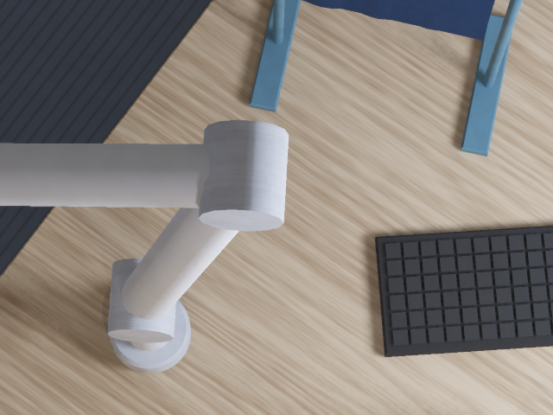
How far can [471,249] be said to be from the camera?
228.6 centimetres

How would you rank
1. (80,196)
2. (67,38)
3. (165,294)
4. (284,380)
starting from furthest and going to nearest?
(67,38), (284,380), (165,294), (80,196)

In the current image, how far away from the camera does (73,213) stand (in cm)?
230.9

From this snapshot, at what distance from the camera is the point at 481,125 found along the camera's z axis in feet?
7.635

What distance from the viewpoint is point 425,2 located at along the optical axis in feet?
6.934

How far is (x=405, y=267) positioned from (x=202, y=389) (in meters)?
0.253

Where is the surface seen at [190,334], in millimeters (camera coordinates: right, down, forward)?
(-91, 134, 2259)

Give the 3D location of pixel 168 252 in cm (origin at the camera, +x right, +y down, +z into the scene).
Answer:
(-9.4, 3.9, 184.9)

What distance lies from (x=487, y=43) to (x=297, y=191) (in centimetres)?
26.8

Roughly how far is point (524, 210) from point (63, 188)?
785 mm

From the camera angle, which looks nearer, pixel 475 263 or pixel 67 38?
pixel 475 263

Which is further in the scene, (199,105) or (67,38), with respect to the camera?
(67,38)

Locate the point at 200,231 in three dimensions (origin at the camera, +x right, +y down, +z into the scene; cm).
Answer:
(-6.2, 1.9, 173.9)

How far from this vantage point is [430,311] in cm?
226.8

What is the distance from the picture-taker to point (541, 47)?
93.06 inches

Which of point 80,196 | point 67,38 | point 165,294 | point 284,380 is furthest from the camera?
point 67,38

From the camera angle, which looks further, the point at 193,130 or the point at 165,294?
the point at 193,130

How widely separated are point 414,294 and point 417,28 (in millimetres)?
307

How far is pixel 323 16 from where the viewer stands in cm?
237.0

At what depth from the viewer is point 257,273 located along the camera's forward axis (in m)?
2.294

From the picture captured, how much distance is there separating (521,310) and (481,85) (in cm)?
25.7

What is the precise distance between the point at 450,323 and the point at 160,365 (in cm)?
31.2

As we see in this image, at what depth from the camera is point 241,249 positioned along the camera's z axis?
2301 mm
